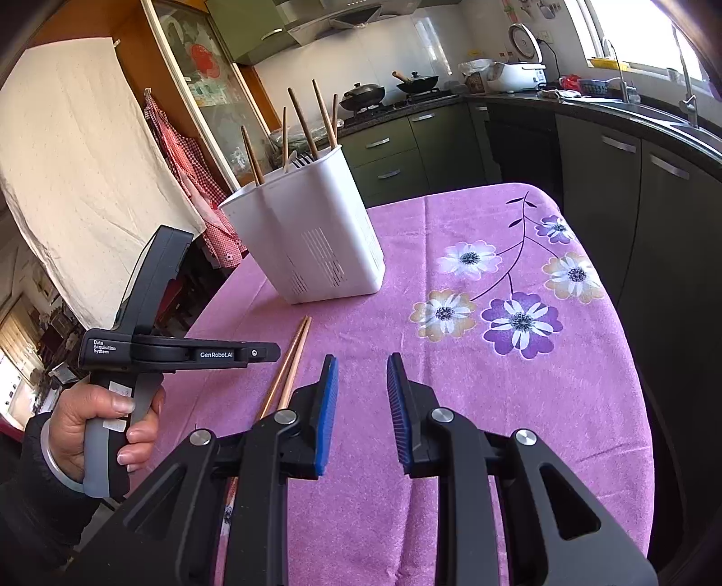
Query: Does the spot at (504,324) lie farther from the camera than the spot at (400,67)? Answer yes or no.
Result: no
Query: What's the depth to the spot at (540,362)? I need it in centimeters.
Result: 17.4 cm
Query: Tell me the distance from the camera to the spot at (265,214). I need it in centimeters.
Result: 26.0 cm
Query: Is the spot at (223,427) in front of the spot at (561,454), as seen from the camera? Answer yes or no.
Result: no
